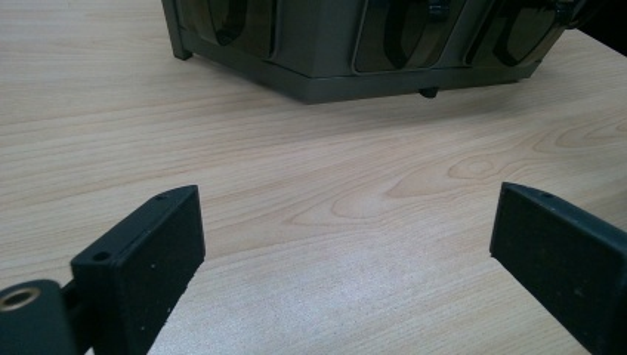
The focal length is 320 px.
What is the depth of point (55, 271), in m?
0.14
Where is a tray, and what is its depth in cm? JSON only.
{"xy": [355, 45], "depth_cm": 21.5}
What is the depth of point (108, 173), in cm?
18.2
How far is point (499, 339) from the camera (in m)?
0.15
